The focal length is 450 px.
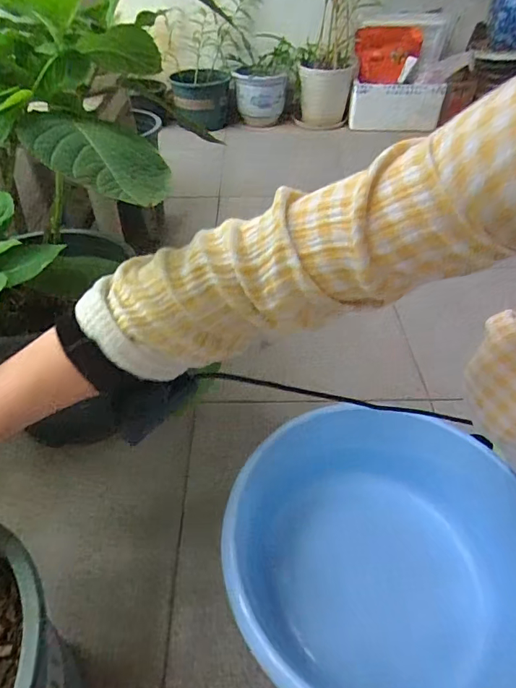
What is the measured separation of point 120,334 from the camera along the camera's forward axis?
0.29 meters

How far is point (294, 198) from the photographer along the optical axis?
0.29m

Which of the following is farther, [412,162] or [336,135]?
[336,135]

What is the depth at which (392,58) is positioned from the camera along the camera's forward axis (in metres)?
1.52

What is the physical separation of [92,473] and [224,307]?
0.48m

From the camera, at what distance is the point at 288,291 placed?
0.899 ft

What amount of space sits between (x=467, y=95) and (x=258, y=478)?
155.5 centimetres

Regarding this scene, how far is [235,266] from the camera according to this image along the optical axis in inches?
10.92

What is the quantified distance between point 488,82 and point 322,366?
1.12 metres

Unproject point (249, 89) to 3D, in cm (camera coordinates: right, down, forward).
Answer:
(-2.9, -90.0, 160.2)

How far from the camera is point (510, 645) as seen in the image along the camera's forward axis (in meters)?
0.47

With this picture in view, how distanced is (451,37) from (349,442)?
1568 mm

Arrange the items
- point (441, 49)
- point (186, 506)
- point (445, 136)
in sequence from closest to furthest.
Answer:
point (445, 136), point (186, 506), point (441, 49)

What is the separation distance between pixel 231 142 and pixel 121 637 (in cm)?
168.9

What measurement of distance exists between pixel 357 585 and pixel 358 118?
60.18 inches

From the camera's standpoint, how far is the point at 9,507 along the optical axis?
650mm

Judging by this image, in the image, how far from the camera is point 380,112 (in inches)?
62.08

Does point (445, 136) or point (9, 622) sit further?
point (9, 622)

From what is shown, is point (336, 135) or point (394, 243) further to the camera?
point (336, 135)

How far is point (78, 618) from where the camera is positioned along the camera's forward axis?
52.7cm

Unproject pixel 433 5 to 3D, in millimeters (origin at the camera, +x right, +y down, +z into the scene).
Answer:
(524, -1009, 1350)

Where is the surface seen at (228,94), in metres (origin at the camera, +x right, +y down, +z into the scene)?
(-0.116, -0.967, 1.755)

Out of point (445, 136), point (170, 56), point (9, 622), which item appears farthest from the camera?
point (170, 56)
